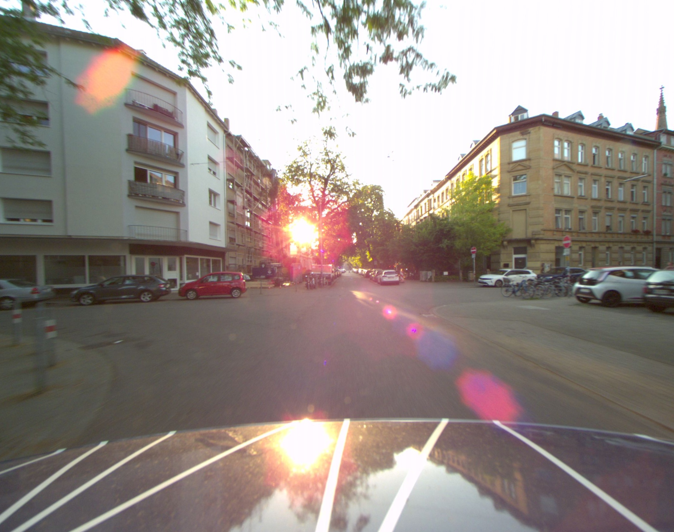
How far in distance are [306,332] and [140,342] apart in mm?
4115

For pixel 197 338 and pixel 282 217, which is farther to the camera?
pixel 282 217

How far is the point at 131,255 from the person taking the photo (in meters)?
18.6

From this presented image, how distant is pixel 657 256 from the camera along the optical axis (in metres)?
32.7

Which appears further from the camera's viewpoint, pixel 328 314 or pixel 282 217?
pixel 282 217

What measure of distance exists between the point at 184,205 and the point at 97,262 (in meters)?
9.44

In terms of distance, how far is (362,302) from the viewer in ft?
45.1

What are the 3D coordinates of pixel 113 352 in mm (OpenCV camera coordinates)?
(-4870, 1904, 6467)

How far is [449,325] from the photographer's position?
336 inches

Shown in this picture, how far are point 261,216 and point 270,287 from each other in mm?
14574

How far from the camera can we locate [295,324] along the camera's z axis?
9022mm

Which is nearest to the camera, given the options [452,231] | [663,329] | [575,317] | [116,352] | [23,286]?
[116,352]

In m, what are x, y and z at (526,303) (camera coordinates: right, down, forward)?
(8.85, 1.73, 13.16)

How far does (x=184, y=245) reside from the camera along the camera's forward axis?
19752 millimetres

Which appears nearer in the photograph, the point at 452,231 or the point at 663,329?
the point at 663,329

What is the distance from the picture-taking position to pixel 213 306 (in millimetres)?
13734

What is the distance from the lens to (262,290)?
23.3m

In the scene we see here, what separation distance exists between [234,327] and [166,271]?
14632 mm

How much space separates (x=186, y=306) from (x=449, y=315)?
39.3 ft

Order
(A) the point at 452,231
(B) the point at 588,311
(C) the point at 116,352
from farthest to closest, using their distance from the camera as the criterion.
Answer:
(A) the point at 452,231 > (B) the point at 588,311 > (C) the point at 116,352

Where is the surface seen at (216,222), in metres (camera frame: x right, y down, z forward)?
(-10.41, -3.71, 25.64)

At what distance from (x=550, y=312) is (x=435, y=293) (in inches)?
298

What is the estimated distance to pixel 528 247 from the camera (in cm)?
2710
